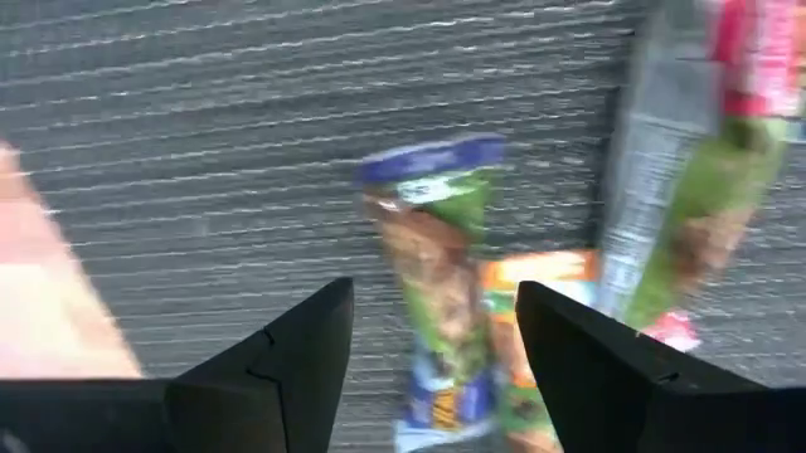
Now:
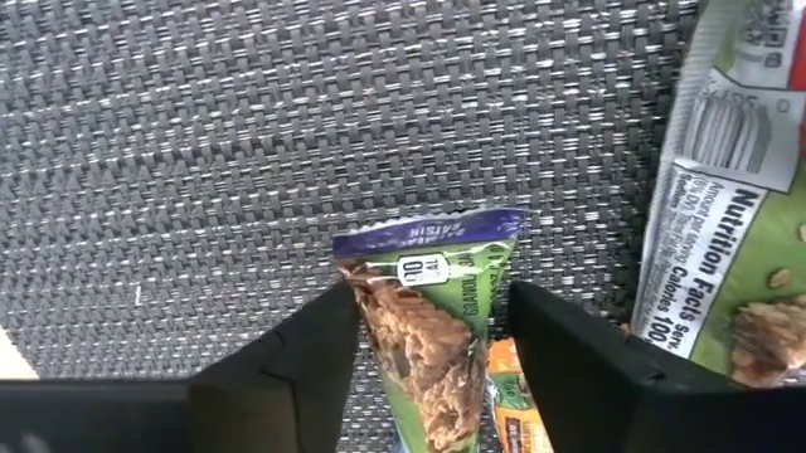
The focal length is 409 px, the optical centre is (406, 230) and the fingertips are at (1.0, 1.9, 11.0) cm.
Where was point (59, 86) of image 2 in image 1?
[125, 52]
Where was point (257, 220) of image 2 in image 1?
[296, 161]
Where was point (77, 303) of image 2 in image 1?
[148, 235]
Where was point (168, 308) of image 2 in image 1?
[228, 239]
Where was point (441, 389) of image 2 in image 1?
[447, 286]
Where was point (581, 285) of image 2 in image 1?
[552, 202]
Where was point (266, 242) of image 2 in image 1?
[307, 180]
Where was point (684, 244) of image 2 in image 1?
[639, 177]
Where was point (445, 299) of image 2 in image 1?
[446, 213]
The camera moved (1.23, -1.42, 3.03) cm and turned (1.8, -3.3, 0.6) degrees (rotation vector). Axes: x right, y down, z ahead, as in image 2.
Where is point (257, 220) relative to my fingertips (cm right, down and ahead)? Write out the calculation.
Same point in image 1: (296, 161)
Lens distortion: small
Without the rotation = (296, 161) rotated by (-1.8, 3.3, -0.6) degrees = (321, 176)
Shift in x = 321 − 257 = 64 px
Pixels from centre = 321 − 406 = -85 px
Depth = (focal length × move right − pixels from centre × move ahead) / shift = (409 × 1.23 − (-85) × 3.03) / 64 = (503.07 − (-257.55)) / 64 = 760.62 / 64 = 11.9 cm
Right of the camera = (x − centre x) × depth / focal length = (257 − 406) × 11.9 / 409 = -4.3 cm
Down from the camera = (y − centre y) × depth / focal length = (220 − 230) × 11.9 / 409 = -0.3 cm
Offset = (right, down, depth) − fingertips = (-4.3, -0.3, 11.9) − (1.0, 1.9, 11.0) = (-5.3, -2.2, 0.9) cm
Between the fingers? no
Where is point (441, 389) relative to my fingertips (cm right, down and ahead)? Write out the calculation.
Same point in image 1: (447, 286)
Lens distortion: small
Without the rotation = (447, 286) rotated by (-1.8, 3.3, -0.6) degrees = (472, 299)
Shift in y = 299 − 389 = -90 px
Pixels from centre = 299 − 230 = 69 px
Depth = (focal length × move down − pixels from centre × move ahead) / shift = (409 × (-1.42) − 69 × 3.03) / (-90) = (-580.78 − 209.07) / (-90) = -789.85 / (-90) = 8.8 cm
Right of the camera = (x − centre x) × depth / focal length = (441 − 406) × 8.8 / 409 = 0.8 cm
Down from the camera = (y − centre y) × depth / focal length = (389 − 230) × 8.8 / 409 = 3.4 cm
Offset = (right, down, depth) − fingertips = (0.8, 3.4, 8.8) − (1.0, 1.9, 11.0) = (-0.2, 1.5, -2.2) cm
Between the fingers? maybe
